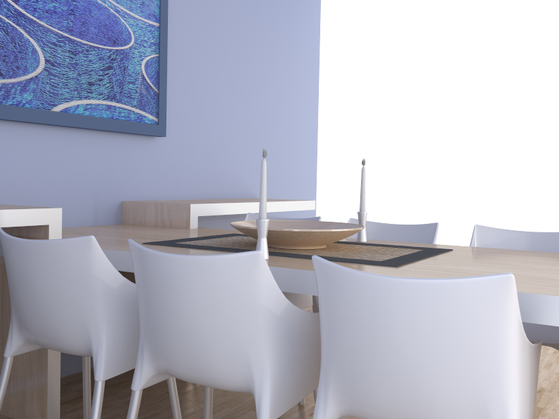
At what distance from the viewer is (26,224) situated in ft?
7.39

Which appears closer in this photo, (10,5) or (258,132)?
(10,5)

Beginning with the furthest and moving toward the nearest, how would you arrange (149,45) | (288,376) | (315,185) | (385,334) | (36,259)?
1. (315,185)
2. (149,45)
3. (36,259)
4. (288,376)
5. (385,334)

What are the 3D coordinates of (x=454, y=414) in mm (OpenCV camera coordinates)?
(356, 418, 1273)

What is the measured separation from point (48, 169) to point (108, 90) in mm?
503

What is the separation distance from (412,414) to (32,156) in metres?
2.14

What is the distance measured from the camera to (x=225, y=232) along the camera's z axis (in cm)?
288

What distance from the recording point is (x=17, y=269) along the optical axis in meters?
1.90

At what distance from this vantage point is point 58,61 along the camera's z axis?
2811 millimetres

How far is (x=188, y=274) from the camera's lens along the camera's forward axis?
5.04 feet

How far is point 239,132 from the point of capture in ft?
13.6

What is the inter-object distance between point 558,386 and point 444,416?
6.72 ft

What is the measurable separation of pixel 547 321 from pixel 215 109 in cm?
287

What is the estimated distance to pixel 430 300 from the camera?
1227 millimetres

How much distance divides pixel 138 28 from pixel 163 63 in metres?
0.24

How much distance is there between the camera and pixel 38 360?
2383mm

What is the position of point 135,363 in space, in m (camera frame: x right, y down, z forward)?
(-0.45, 0.48, 1.95)

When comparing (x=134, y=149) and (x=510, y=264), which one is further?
(x=134, y=149)

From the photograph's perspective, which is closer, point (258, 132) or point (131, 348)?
point (131, 348)

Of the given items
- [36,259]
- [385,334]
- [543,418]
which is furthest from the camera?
[543,418]

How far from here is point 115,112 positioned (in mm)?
3117

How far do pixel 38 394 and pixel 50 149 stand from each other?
1.11m

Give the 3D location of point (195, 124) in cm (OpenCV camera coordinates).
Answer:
(-51, -51, 377)
